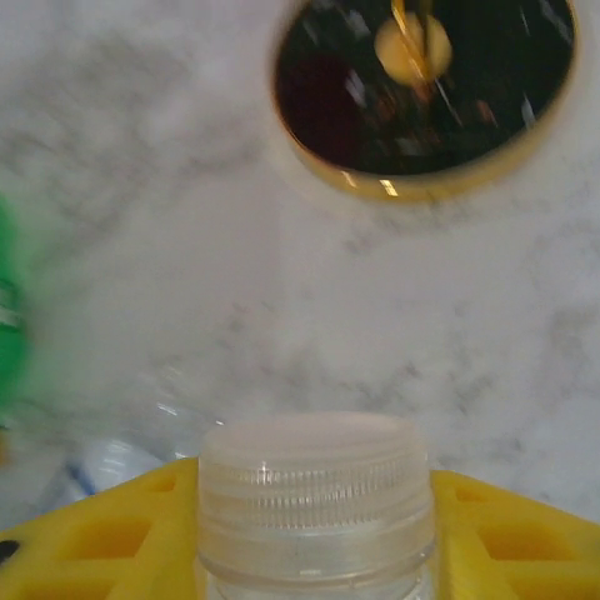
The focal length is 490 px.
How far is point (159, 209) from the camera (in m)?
0.283
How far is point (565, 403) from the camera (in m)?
0.213
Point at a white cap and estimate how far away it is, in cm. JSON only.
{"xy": [316, 500], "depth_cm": 7.0}
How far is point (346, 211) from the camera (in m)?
0.257
